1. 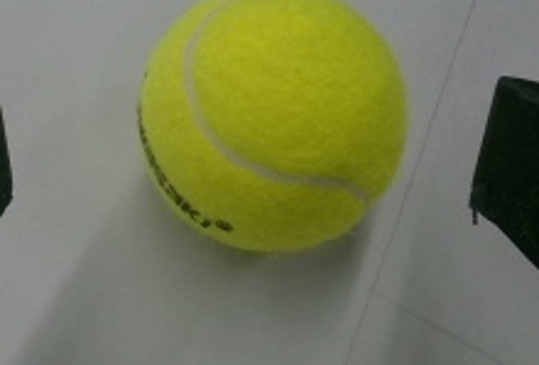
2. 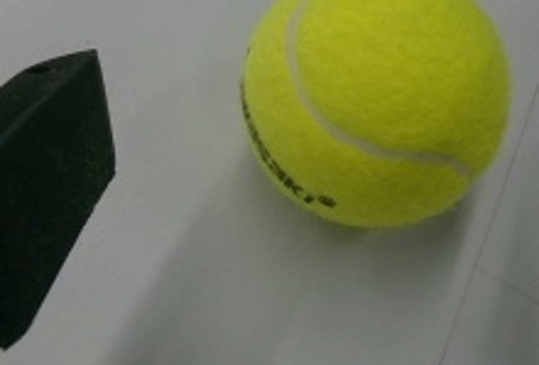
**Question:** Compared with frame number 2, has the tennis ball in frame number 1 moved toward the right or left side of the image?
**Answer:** left

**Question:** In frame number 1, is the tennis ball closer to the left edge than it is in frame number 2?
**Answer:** yes

